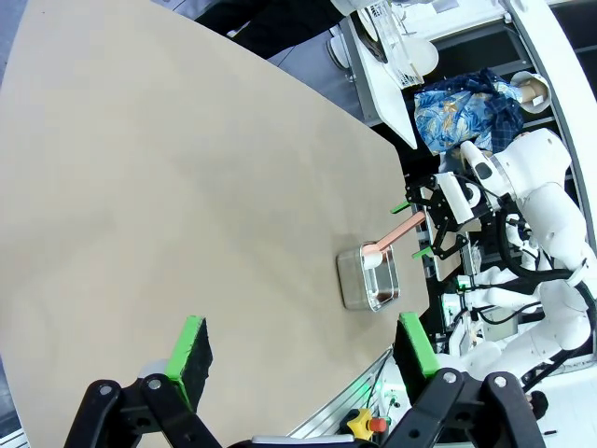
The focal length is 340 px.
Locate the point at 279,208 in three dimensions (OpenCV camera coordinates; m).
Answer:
(-0.026, -0.030, 0.499)

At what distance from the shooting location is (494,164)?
478 millimetres

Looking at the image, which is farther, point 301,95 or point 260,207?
point 301,95

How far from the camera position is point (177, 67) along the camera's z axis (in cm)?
37.8

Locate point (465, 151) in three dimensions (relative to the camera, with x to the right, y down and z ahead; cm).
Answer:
(27.3, -12.6, 49.5)

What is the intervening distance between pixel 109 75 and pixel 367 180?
67.4cm

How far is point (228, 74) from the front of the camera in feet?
1.52

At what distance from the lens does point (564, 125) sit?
3420 mm

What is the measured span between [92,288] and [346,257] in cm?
43.5

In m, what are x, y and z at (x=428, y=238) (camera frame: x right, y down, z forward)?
(0.805, 0.057, 1.970)

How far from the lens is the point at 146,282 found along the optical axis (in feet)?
0.97

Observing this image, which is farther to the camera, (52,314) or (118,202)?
(118,202)

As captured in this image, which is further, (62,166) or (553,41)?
(553,41)

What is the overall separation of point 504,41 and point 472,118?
378.7 centimetres

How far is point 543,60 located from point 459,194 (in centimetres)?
487.3

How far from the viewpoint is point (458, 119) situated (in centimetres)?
171.4

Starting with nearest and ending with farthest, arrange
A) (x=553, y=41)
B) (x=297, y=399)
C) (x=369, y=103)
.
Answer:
(x=297, y=399)
(x=369, y=103)
(x=553, y=41)

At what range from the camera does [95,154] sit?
272mm

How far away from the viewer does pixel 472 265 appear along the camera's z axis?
2918mm

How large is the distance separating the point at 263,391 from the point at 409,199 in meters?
0.41

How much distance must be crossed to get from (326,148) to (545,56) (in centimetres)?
485.2

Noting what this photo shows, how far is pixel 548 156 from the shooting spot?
0.44 meters

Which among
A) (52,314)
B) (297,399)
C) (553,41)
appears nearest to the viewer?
(52,314)
